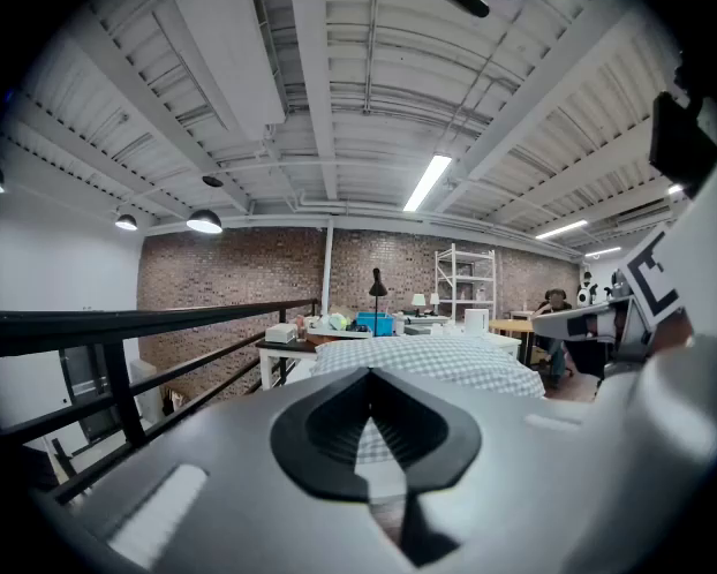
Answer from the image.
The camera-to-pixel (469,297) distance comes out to 3.3 metres.
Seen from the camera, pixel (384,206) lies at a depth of 2.8 metres.
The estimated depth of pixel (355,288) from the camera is 3.3 metres.
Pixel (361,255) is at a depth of 3.3 metres.
